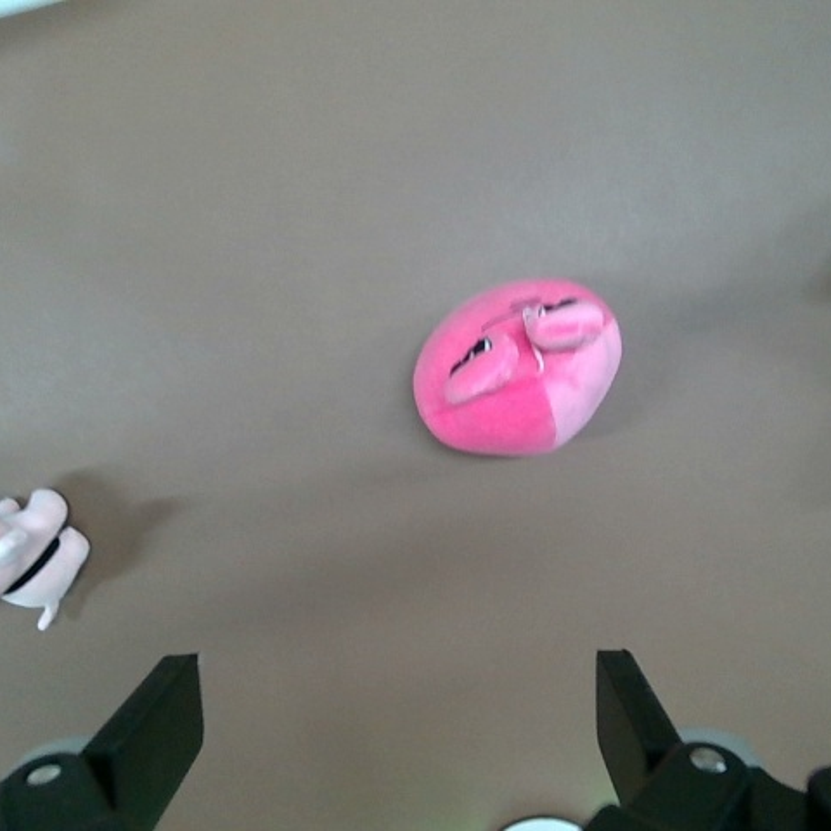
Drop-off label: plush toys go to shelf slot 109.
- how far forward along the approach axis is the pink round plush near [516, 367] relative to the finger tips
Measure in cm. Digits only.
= 36.5
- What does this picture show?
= A gripper's two dark jaws are over a plain grey-brown surface with a round pink plush toy and, at the left edge, a pale pink toy with a black band.
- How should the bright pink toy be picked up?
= Close the jaws gently around its soft, rounded sides and lift it without squeezing hard.
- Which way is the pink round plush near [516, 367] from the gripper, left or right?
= right
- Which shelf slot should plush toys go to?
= Slot 109
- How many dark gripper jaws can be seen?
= Two jaws
